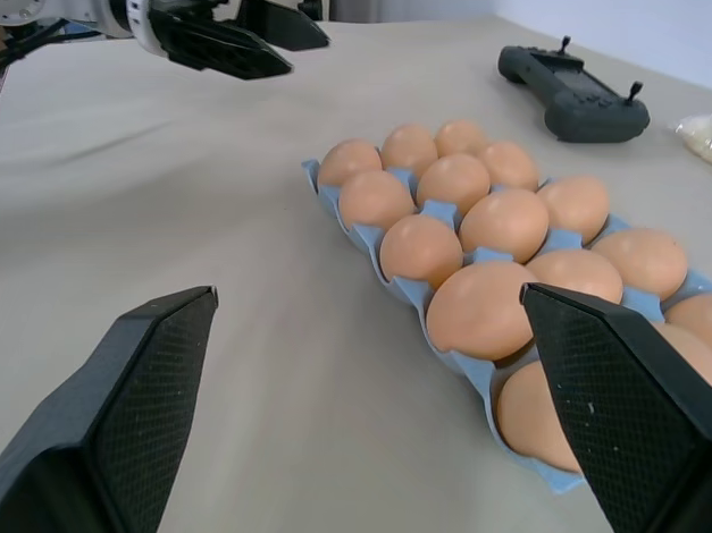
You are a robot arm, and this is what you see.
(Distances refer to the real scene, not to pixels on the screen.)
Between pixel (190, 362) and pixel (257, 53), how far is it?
9.0 inches

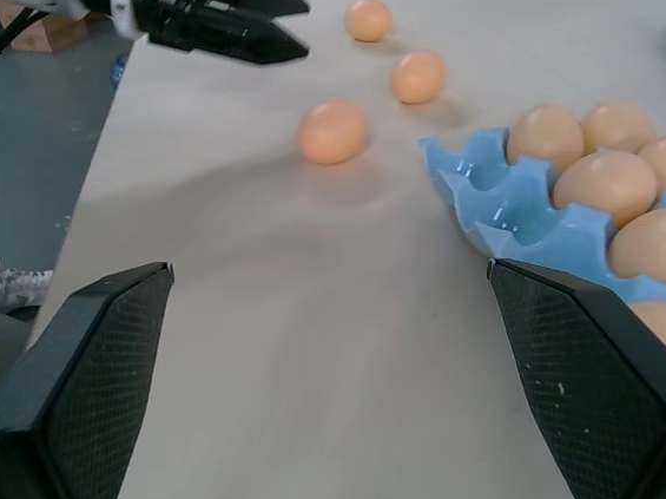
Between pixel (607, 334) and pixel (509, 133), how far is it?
9.4 inches

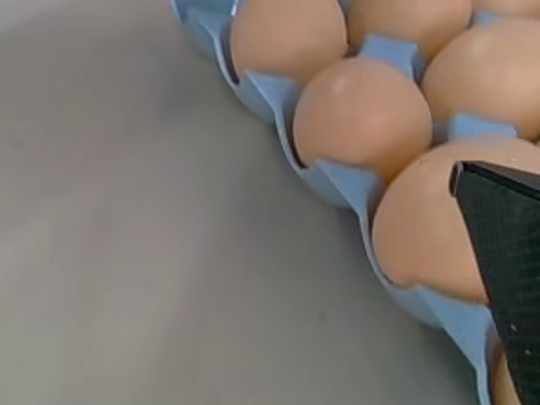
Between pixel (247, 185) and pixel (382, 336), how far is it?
2.7 inches

